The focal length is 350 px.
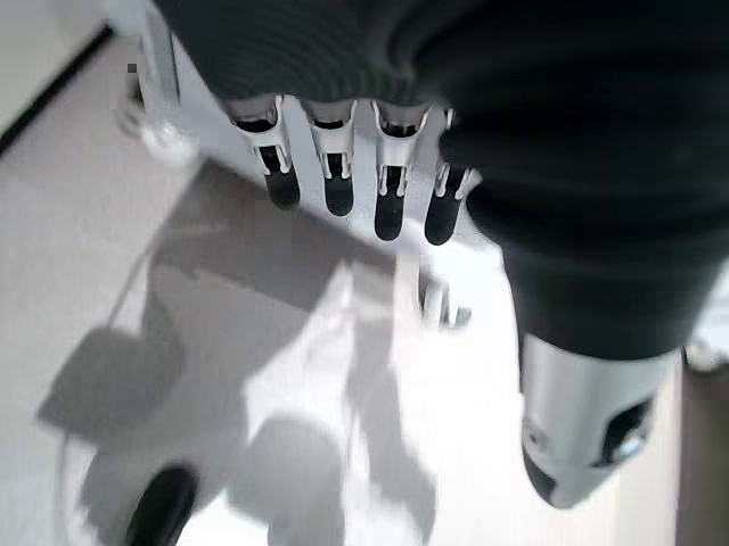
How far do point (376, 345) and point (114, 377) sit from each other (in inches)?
17.40

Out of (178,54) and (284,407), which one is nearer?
(178,54)

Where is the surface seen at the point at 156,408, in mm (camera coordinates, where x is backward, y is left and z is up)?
(-548, 317, -169)

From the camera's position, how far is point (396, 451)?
26.67 inches

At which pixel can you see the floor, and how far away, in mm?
[229,374], 597 mm

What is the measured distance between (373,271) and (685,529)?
109.3cm

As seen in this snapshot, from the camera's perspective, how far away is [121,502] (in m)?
0.509

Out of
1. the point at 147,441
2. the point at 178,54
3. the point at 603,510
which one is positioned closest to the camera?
the point at 178,54

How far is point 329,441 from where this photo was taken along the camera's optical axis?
0.635 metres

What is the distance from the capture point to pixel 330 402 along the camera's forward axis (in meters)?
0.649

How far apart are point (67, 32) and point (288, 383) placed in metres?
0.670

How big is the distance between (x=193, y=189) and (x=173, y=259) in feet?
0.436

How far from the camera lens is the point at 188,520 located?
537 mm

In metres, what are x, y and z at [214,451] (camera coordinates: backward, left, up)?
(-0.566, 0.234, -0.243)

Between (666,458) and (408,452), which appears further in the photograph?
(666,458)

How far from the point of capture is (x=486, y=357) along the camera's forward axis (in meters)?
0.790

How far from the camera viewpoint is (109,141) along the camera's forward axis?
0.594 meters

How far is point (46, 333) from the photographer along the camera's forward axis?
0.517 m
